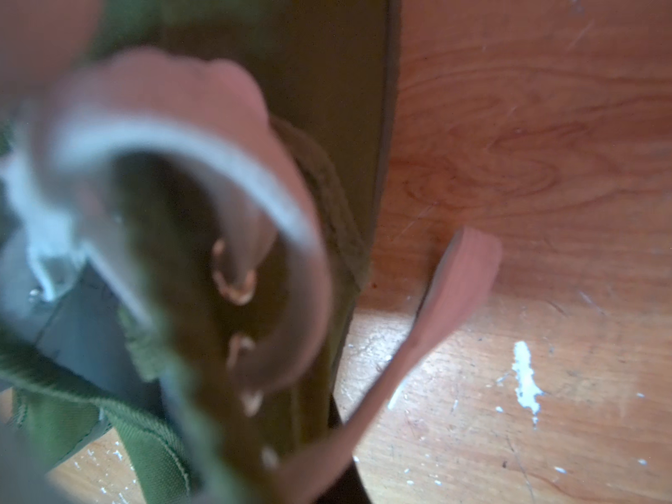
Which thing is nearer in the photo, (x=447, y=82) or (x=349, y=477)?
(x=349, y=477)

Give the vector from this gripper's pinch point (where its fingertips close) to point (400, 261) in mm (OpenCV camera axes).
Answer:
(31, -45, 18)

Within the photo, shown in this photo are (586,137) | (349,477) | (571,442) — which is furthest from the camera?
(571,442)

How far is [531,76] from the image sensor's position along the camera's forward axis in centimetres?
9.0

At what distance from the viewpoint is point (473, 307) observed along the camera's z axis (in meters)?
0.111

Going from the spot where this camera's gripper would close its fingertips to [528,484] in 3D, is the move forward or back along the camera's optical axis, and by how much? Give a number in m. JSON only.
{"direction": "forward", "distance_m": 0.030}

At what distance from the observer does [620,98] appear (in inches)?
3.41

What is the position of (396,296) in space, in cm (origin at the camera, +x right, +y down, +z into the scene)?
(2.4, 1.7, 11.9)

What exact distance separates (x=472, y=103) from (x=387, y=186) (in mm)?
37

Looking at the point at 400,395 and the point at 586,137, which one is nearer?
the point at 586,137

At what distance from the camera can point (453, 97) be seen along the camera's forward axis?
9.6cm

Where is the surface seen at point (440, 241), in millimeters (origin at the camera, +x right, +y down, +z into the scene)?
(39, -4, 109)

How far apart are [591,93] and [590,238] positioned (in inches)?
1.63

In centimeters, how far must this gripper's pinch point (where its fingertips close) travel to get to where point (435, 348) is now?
5.3

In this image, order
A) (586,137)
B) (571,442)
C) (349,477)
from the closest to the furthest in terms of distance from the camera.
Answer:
(349,477) < (586,137) < (571,442)

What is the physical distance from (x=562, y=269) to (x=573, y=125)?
0.043m

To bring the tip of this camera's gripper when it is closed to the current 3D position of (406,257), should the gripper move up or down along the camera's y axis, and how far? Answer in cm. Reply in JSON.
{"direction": "up", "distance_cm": 4.7}

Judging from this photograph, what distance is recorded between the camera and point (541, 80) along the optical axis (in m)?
0.090

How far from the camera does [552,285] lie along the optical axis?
0.104 meters

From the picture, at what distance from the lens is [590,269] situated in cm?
10.0

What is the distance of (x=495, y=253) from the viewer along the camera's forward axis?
0.105 metres

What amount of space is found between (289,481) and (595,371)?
0.112 metres

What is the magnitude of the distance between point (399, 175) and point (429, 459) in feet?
0.394

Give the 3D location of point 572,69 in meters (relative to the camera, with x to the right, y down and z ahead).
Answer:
(0.070, -0.051, 0.088)

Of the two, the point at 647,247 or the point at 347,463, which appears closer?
the point at 347,463

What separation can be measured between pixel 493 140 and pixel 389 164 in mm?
34

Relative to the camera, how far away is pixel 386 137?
0.334 ft
